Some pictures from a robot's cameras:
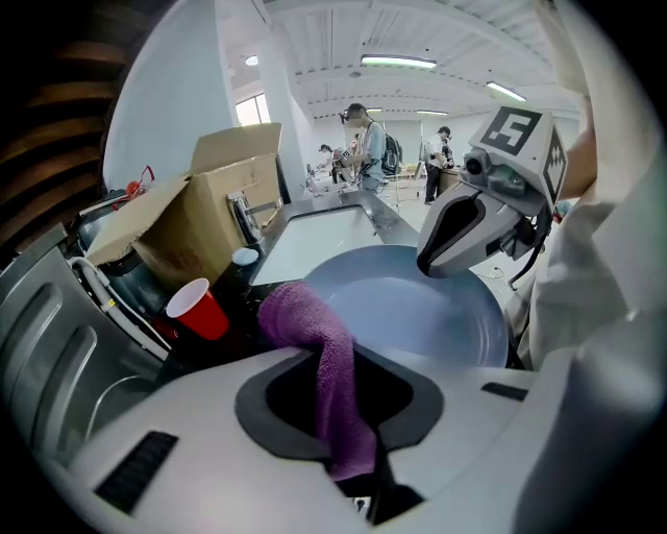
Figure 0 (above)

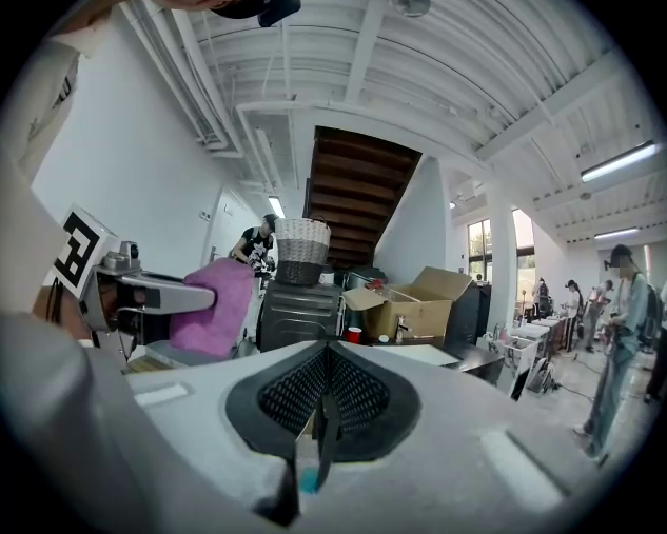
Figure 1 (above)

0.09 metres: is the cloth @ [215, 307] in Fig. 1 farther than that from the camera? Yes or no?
Yes
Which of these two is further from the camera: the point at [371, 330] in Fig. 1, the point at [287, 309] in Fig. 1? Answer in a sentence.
Comparing the point at [287, 309] in Fig. 1 and the point at [371, 330] in Fig. 1, the more distant object is the point at [371, 330] in Fig. 1.
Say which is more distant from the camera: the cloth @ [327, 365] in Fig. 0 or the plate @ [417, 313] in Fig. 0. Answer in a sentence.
Seen from the camera, of the cloth @ [327, 365] in Fig. 0 and the plate @ [417, 313] in Fig. 0 the further one is the plate.
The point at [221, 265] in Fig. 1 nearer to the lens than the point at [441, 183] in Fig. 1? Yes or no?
Yes
